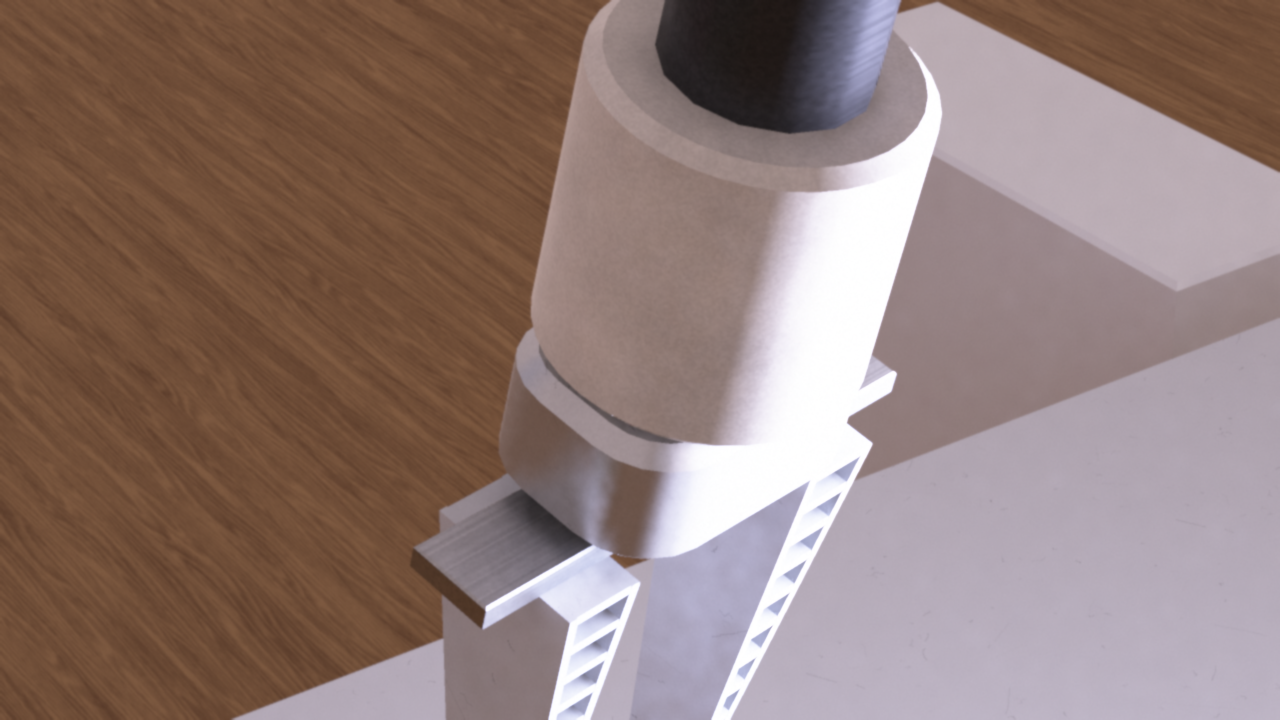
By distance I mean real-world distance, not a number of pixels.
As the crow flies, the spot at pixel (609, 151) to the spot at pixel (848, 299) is five centimetres.
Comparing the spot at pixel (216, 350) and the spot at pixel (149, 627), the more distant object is the spot at pixel (216, 350).
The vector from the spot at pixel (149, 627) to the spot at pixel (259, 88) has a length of one hundred ten centimetres.
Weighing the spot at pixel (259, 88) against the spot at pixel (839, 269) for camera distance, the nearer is the spot at pixel (839, 269).
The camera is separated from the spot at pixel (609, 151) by fifty-four centimetres.
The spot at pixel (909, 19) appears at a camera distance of two hundred twenty-five centimetres.
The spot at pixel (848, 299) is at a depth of fifty-five centimetres.
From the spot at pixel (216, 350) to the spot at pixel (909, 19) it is one hundred centimetres.
